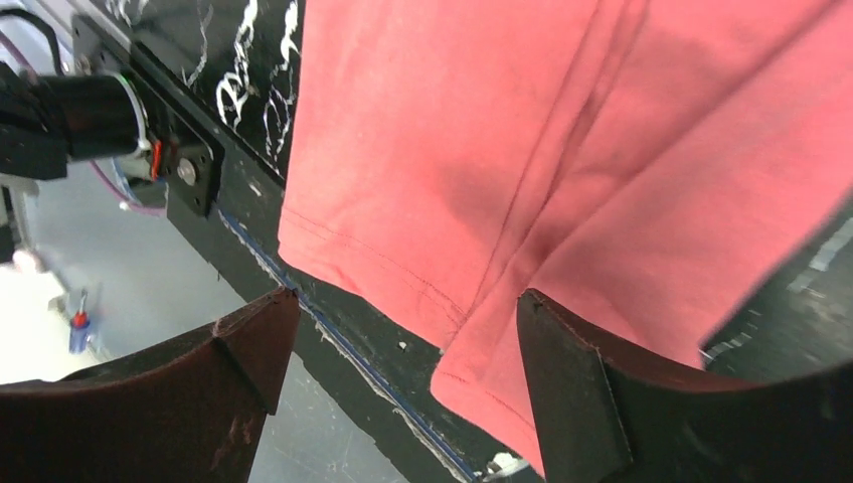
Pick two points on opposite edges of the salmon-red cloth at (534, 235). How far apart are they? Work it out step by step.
Physical size ≈ 24.7 cm
Opposite edges: (280, 235), (807, 235)
Size in pixels = 807 − 280 = 527 px
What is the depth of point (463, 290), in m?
0.216
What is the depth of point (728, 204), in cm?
14.0
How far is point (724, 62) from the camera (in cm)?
13.2
